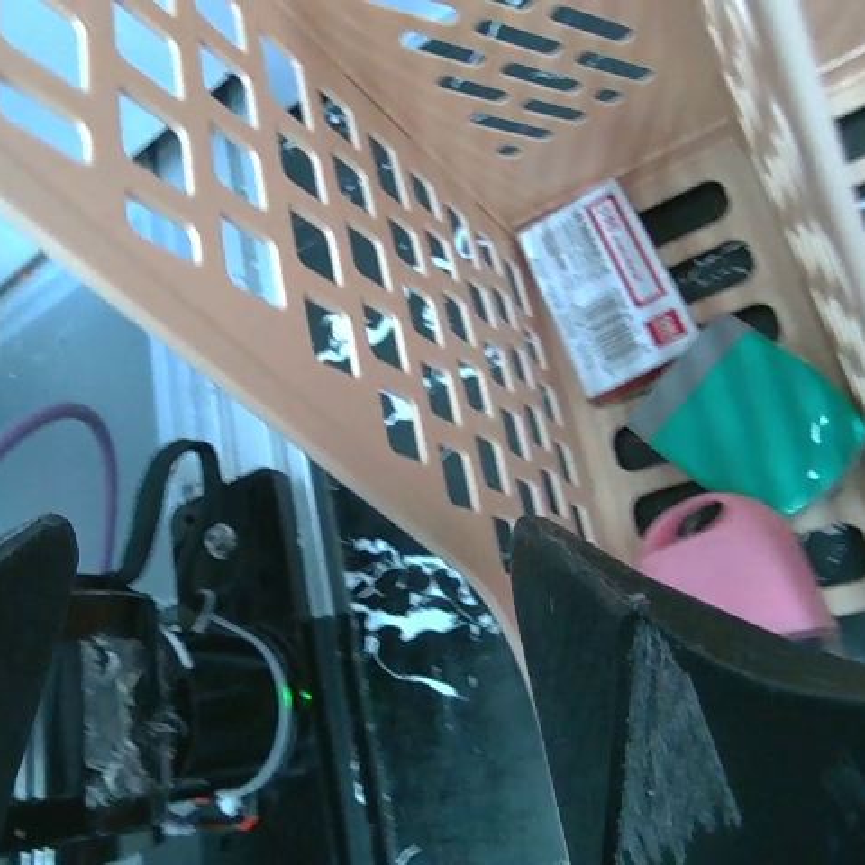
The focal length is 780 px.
> i need the depth for the peach perforated plastic organiser at (482, 103)
(Unit: cm) Roughly is fine.
23 cm
> Where's the peach perforated plastic organiser at (482, 103) relative to the claw, left or right?
right
